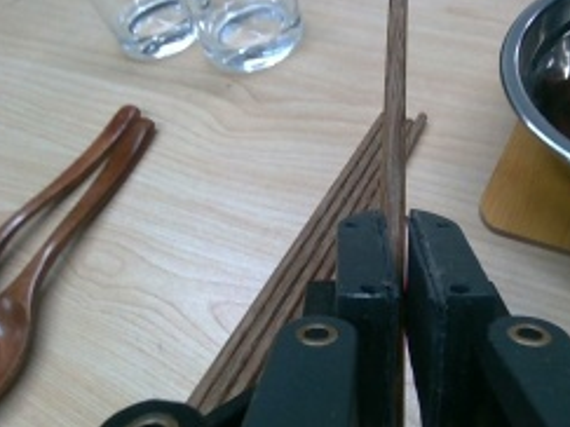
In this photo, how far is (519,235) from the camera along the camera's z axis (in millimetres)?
196

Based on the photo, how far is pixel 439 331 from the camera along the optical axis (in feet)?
0.24

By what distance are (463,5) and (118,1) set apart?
20.8 cm

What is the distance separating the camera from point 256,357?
197mm

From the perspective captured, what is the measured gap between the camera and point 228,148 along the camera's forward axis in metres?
0.28

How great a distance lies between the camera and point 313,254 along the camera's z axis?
0.22m

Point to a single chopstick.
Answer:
(397, 78)

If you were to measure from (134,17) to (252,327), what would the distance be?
0.22 metres

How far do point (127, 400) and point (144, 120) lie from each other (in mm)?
156

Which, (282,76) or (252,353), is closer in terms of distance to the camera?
(252,353)

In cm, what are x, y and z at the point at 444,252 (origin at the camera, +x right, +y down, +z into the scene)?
(2.7, 0.7, 8.4)

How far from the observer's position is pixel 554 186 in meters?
0.20

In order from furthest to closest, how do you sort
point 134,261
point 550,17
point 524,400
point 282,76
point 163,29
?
point 163,29, point 282,76, point 134,261, point 550,17, point 524,400

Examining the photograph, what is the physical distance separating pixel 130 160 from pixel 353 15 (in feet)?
0.54

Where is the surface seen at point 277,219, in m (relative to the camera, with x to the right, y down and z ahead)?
(-0.002, 0.003, 0.240)

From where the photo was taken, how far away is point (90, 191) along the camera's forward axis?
0.28 metres

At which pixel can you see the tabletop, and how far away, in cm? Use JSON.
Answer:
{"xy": [207, 245], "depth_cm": 24.2}

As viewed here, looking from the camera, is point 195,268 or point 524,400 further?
point 195,268

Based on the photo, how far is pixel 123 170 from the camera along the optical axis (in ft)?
0.92
